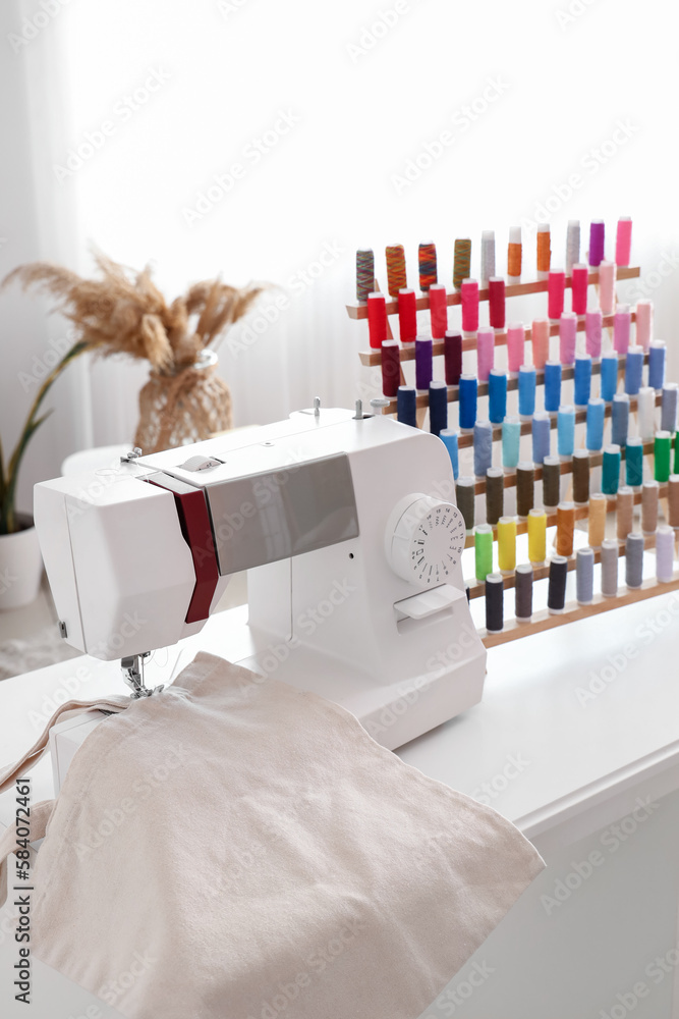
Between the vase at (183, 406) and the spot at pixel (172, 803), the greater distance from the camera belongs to the vase at (183, 406).
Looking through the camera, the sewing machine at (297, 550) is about one hundred twenty-eight centimetres away.
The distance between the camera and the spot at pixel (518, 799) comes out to one hundred twenty-six centimetres.
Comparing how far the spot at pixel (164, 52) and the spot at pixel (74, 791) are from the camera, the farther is the spot at pixel (164, 52).
